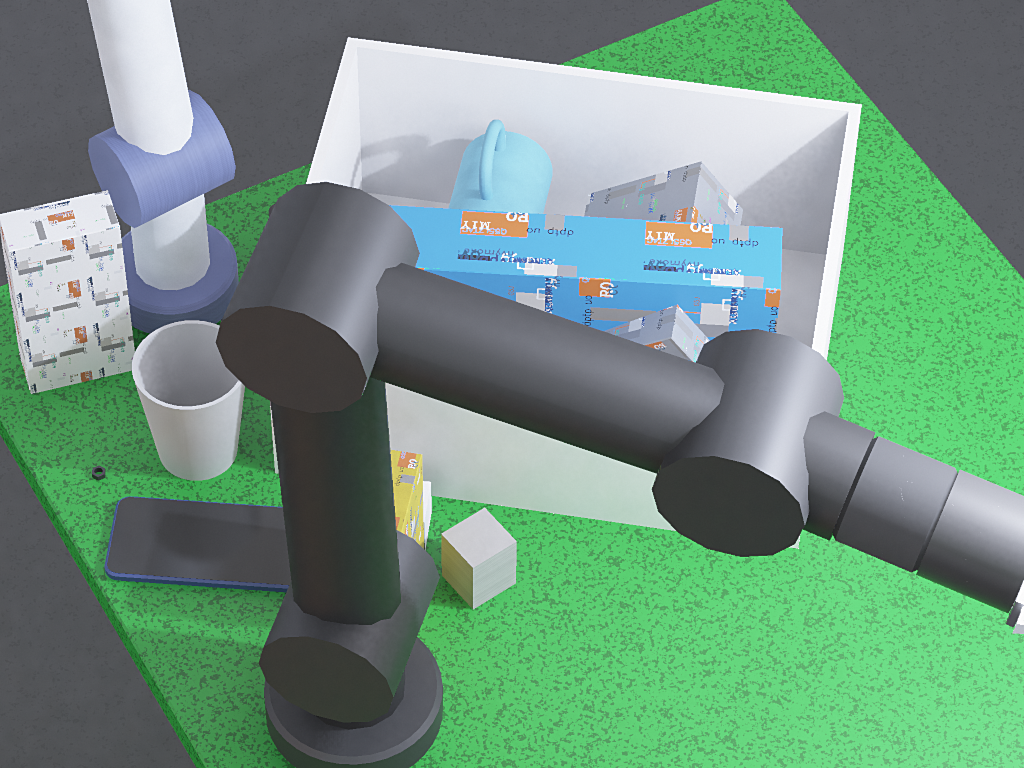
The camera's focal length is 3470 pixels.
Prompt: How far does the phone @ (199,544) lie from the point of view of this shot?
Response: Approximately 2.58 meters

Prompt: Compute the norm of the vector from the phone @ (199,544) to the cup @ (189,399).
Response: Approximately 0.13 meters

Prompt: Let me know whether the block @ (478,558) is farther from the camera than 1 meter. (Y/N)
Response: Y

